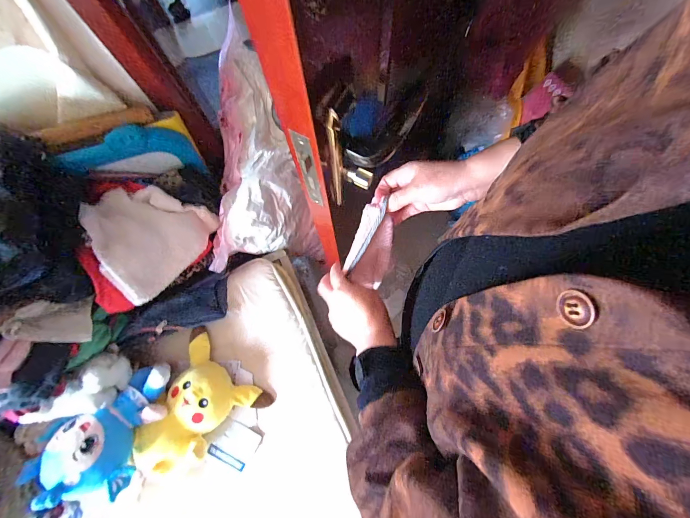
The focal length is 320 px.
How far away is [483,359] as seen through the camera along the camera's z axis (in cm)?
18.4

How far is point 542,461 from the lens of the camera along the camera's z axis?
13.3cm

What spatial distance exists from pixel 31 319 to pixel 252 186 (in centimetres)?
48.8

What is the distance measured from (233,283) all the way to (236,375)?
23.4 centimetres

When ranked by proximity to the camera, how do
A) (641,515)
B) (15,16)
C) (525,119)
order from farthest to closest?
(525,119) → (15,16) → (641,515)

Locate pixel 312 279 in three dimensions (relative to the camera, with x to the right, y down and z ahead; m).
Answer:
(-0.136, 0.087, 1.328)

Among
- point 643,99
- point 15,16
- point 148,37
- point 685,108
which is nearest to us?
point 685,108

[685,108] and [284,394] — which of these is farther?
[284,394]

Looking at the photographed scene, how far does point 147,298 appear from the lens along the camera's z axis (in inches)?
27.00

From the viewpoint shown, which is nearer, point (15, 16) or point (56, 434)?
point (15, 16)

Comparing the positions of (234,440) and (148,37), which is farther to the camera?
(234,440)

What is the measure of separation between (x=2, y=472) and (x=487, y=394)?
0.95m

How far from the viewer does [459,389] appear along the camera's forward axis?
19.4 centimetres

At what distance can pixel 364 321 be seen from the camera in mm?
385

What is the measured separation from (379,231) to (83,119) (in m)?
0.64

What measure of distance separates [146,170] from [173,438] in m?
0.60

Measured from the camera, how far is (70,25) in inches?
20.29

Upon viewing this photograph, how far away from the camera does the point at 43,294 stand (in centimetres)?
60.0

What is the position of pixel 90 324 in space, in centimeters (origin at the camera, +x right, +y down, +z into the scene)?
(-51.7, 13.3, 64.4)

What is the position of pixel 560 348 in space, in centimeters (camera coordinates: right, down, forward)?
(10.3, 4.3, 15.0)

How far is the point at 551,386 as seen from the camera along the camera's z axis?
0.14 m

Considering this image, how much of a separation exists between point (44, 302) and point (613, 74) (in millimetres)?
869

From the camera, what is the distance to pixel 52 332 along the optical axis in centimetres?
59.3
